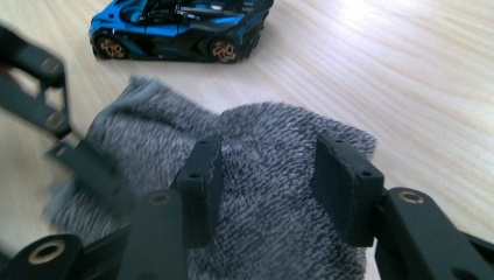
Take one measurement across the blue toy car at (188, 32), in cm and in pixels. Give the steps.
True size ~ 12.7 cm
Endpoints: (89, 32), (261, 32)
Apparent size = 261 - 89 = 172 px
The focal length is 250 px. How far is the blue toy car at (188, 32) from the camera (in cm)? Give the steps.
Distance from the camera = focal length * true size / apparent size = 250 * 12.7 / 172 = 18.5 cm
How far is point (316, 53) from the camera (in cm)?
18.0
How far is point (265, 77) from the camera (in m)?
0.17
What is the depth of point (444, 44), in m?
0.17
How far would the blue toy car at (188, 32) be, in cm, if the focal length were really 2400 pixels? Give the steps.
Distance from the camera = focal length * true size / apparent size = 2400 * 12.7 / 172 = 177.2 cm
